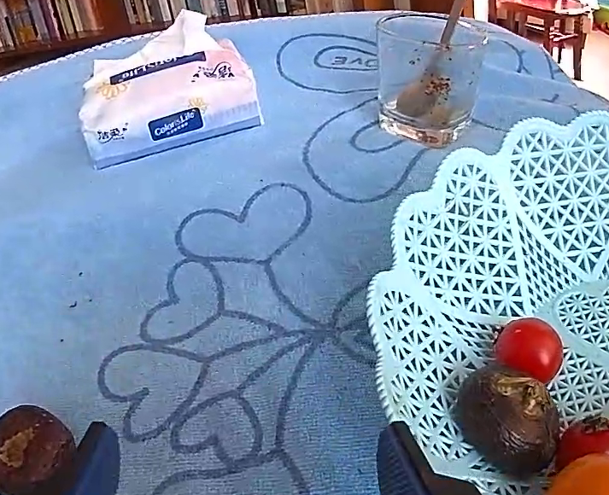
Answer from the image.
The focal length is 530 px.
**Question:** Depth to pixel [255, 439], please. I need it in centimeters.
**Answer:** about 18.7 cm

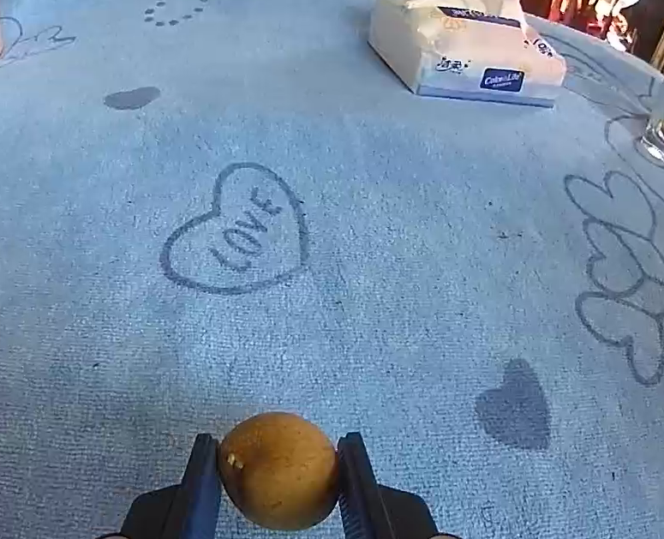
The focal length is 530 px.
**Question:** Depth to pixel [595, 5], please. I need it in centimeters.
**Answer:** about 255.2 cm

